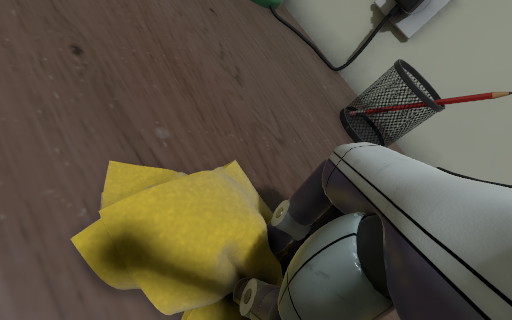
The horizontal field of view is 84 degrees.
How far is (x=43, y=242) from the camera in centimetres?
13.0

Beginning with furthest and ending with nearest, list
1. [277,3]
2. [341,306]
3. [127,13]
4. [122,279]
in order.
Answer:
[277,3], [127,13], [122,279], [341,306]

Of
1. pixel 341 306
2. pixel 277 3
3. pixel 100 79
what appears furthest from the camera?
pixel 277 3

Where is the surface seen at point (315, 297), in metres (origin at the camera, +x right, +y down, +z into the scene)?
(0.017, 0.040, 0.082)

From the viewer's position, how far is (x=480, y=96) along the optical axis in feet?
1.021

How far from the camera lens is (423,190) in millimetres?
70

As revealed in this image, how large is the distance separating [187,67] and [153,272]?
0.195 m

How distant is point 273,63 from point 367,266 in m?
0.339

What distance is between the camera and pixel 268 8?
489 millimetres

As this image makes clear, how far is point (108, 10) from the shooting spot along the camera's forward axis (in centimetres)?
24.7

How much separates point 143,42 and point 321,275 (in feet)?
0.808

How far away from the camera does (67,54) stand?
0.196 m

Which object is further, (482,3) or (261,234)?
(482,3)

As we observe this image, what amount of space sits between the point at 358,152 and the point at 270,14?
0.442m

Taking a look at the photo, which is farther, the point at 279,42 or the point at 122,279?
the point at 279,42

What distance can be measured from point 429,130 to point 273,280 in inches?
16.26

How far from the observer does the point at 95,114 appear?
18.2 cm

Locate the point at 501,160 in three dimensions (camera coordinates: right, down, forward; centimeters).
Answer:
(34.3, 0.1, 39.8)

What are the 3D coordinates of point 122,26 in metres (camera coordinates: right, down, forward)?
(-0.115, -0.115, 0.246)

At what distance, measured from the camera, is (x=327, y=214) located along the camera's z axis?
0.153m

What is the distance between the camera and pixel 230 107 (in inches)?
10.56

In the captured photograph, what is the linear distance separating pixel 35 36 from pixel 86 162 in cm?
10.2

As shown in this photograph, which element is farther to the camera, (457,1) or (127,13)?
(457,1)
